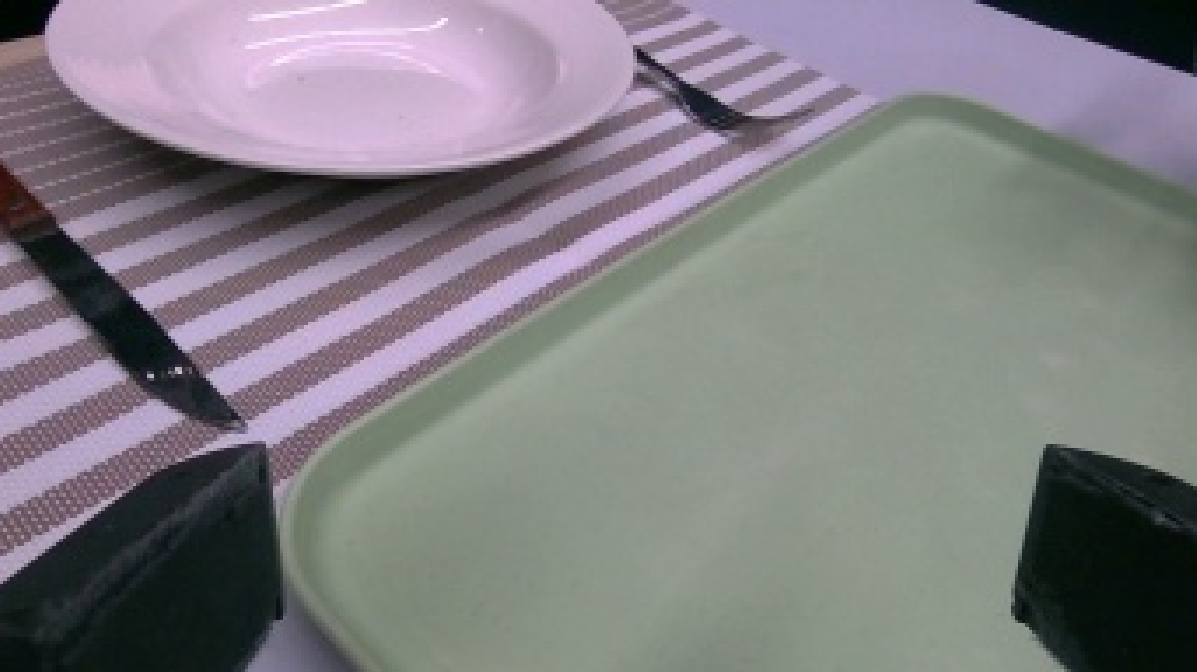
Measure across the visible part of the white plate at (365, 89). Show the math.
Real size: about 18.1 cm
Opposite edges: (71, 89), (624, 89)
Apparent size = 624 - 71 = 553 px
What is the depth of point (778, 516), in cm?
19.6
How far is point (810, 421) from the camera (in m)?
0.220
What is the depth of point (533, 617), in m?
0.169
